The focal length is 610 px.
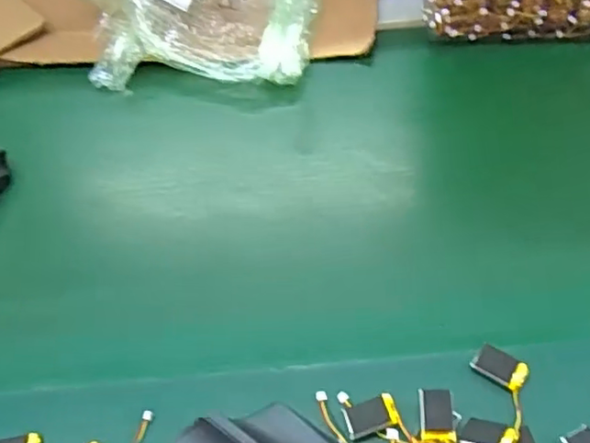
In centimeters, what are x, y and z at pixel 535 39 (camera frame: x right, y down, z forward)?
(25.5, -19.2, 63.2)

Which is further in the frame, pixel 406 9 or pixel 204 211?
pixel 406 9

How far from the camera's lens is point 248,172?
0.541 meters

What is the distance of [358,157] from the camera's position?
1.835ft

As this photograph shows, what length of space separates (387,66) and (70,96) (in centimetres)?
33.3

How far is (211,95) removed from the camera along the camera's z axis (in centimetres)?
64.8

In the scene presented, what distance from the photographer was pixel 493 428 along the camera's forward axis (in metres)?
0.359

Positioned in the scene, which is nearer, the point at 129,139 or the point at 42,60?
the point at 129,139

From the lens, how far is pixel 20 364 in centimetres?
62.6

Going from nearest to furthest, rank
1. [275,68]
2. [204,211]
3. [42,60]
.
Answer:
1. [204,211]
2. [275,68]
3. [42,60]

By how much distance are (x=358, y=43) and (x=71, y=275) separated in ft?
1.230

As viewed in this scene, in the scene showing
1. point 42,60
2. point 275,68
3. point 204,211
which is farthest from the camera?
point 42,60

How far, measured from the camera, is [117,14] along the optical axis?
26.17 inches

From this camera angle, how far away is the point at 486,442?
0.354 metres

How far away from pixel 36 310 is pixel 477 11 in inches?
21.18

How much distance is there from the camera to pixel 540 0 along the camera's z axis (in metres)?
0.601

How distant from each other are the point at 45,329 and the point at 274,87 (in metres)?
0.334

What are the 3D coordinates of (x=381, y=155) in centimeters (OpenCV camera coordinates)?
(8.1, -6.2, 57.0)

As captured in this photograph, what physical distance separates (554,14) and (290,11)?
27.7 cm

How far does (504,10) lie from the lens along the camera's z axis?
614 mm

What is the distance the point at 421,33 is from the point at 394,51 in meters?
0.039

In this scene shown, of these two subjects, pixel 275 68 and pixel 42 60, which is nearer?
pixel 275 68

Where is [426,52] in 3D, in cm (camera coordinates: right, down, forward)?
(14.1, -18.1, 64.9)
